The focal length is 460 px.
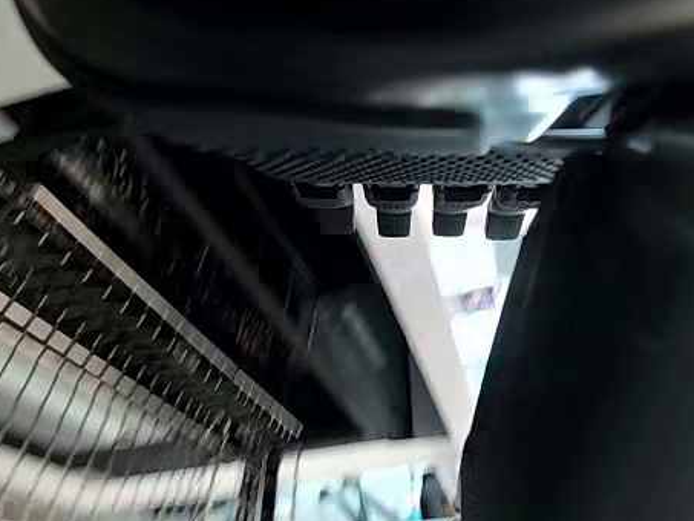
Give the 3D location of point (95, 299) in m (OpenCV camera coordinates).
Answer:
(-0.207, 0.033, 0.410)

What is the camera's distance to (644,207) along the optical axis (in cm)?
4.5

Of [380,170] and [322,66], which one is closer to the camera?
[322,66]

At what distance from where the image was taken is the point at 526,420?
56mm

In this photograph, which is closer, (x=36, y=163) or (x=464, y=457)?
(x=464, y=457)

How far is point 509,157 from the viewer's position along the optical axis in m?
0.068

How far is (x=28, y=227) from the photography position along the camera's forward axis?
35.4 centimetres

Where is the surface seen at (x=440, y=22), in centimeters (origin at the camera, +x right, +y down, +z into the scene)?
(0.9, -2.3, 4.4)

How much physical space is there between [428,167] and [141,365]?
1.521ft

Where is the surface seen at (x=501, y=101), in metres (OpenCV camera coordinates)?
(0.017, -0.017, 0.050)

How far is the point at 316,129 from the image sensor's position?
5.8 centimetres

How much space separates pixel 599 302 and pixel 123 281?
42.9cm

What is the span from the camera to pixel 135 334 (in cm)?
45.1

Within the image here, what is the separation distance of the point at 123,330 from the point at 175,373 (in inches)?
3.36

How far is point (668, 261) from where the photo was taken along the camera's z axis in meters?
0.043

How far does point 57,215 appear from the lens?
1.186ft

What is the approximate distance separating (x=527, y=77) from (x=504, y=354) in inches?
1.41

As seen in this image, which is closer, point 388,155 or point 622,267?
point 622,267

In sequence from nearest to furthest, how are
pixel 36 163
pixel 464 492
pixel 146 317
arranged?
pixel 464 492 < pixel 36 163 < pixel 146 317

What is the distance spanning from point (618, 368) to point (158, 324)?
1.522 feet

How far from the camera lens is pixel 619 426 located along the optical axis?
4.6 centimetres

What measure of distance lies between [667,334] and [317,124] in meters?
0.046

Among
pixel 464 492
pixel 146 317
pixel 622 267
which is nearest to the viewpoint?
pixel 622 267
